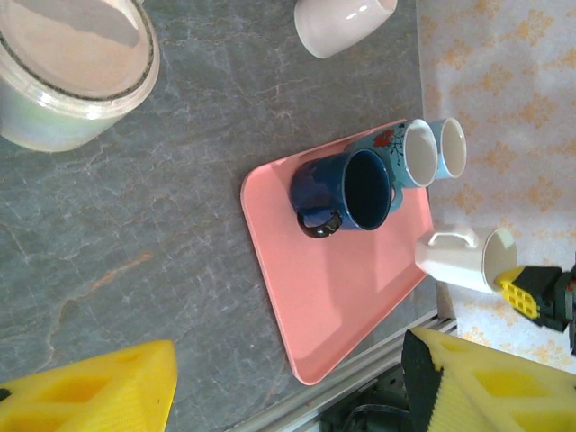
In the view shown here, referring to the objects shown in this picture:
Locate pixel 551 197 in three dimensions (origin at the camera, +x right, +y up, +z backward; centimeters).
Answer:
(45.3, 3.3, -59.3)

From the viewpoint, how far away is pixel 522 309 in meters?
0.430

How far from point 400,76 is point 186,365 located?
1.801ft

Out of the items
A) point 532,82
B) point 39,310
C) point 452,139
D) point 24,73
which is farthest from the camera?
point 532,82

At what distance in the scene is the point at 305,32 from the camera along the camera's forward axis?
0.433 meters

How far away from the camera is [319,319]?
447 mm

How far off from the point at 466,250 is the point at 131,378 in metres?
0.450

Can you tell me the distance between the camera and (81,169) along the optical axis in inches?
10.83

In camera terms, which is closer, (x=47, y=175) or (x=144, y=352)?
(x=144, y=352)

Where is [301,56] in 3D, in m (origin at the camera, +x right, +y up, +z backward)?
(0.023, 0.202, -0.443)

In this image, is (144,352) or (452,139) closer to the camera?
(144,352)

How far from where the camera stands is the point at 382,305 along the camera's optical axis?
54.3cm

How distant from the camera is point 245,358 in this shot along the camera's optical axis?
1.227 ft

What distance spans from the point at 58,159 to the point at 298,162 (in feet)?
0.818

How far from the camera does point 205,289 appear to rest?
345mm

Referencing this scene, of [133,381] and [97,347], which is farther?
[97,347]

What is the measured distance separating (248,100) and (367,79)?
0.240 metres

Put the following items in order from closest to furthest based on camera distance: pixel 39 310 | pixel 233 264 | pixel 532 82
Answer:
pixel 39 310 → pixel 233 264 → pixel 532 82

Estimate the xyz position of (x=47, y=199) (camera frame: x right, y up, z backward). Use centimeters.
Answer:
(-17.5, 1.3, -26.0)

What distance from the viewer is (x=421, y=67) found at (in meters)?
0.742

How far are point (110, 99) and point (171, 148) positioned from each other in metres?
0.145

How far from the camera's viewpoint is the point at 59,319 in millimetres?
263

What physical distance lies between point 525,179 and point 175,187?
603 mm
